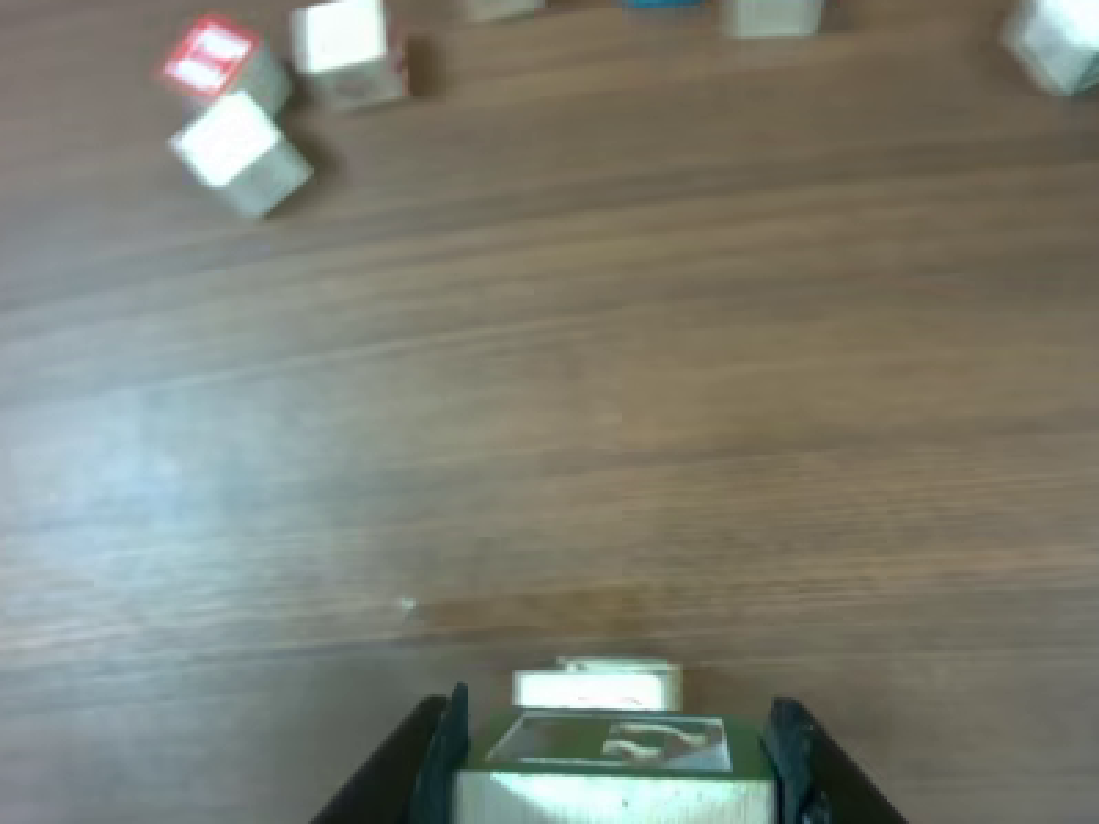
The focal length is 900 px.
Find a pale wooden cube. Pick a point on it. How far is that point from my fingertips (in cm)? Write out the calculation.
Where the fingertips would meet: at (612, 742), depth ≈ 9.5 cm
Pale wooden cube: at (232, 150), depth ≈ 33.9 cm
Forward = object depth − fingertip depth = 33.9 − 9.5 = 24.4 cm
Right of the fingertips ≈ -14.5 cm
Down from the fingertips ≈ -13.5 cm
Straight-line distance = √(forward² + right² + down²) = √(24.4² + (-14.5)² + (-13.5)²) = 31.4 cm
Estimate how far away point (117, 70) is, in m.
0.393
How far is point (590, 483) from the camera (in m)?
0.322
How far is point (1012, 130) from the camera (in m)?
0.337
